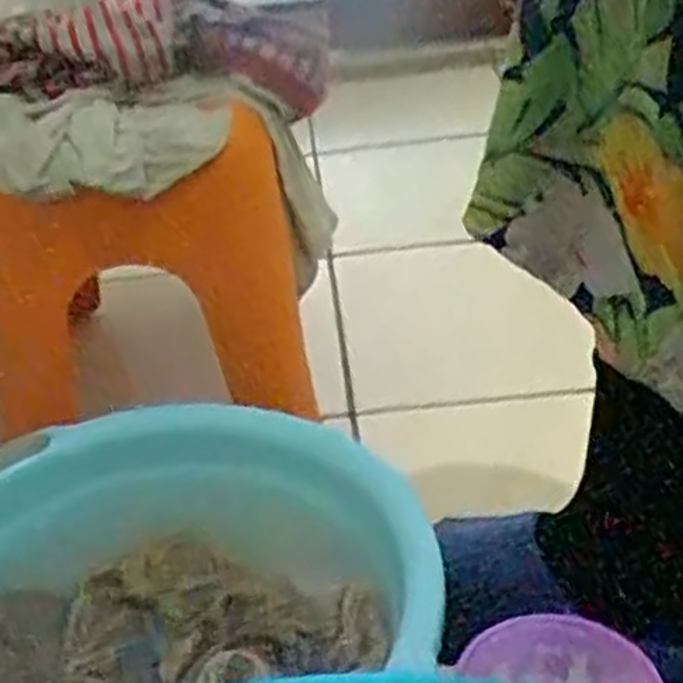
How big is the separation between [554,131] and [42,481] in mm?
395

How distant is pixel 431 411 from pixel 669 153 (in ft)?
1.390

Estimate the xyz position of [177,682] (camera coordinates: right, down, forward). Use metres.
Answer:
(-0.092, 0.192, 0.549)

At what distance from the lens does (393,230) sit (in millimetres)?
1486

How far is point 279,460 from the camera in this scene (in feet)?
2.164

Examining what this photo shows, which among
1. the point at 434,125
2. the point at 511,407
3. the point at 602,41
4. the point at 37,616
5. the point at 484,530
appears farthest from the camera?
the point at 434,125

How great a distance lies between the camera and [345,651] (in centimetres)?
55.2

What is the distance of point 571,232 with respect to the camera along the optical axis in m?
0.522

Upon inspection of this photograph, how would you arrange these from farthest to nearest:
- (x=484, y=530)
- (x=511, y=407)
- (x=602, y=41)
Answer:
(x=511, y=407) > (x=484, y=530) > (x=602, y=41)

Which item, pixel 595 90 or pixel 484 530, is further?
pixel 484 530

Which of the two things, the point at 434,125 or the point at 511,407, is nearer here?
the point at 511,407

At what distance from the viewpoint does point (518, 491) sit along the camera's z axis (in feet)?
2.670

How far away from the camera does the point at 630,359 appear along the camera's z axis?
0.537m

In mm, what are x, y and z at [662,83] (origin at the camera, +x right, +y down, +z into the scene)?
(141, -114, 445)

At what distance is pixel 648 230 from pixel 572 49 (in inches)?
3.66

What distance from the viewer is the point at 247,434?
2.185 feet

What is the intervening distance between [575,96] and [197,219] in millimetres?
299

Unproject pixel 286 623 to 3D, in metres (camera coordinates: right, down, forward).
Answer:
(-0.032, 0.165, 0.573)

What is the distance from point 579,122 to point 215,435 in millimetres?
319

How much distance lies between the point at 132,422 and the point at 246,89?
9.34 inches

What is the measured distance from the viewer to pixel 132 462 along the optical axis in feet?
2.164

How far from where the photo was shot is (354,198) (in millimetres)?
1401

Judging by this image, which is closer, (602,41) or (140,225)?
(602,41)
